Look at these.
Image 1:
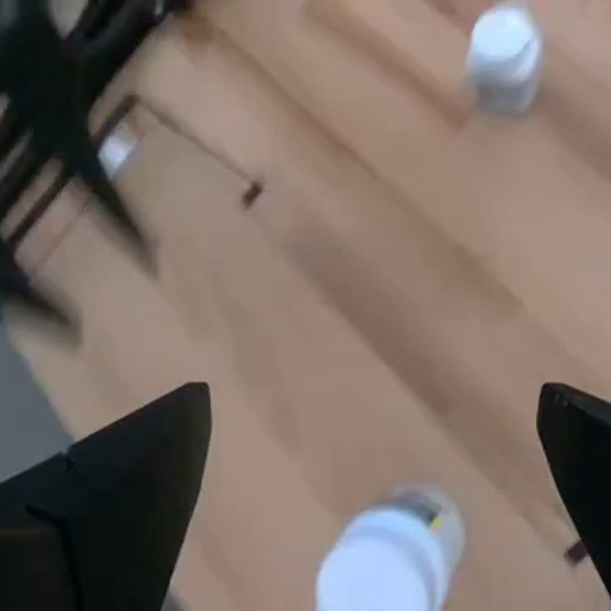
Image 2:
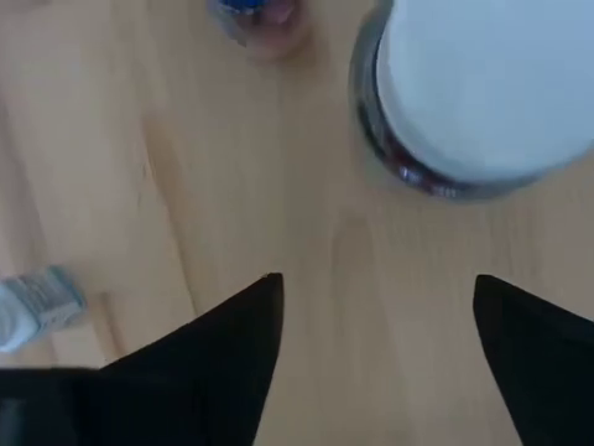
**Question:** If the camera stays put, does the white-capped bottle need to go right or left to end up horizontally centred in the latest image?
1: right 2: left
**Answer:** 1

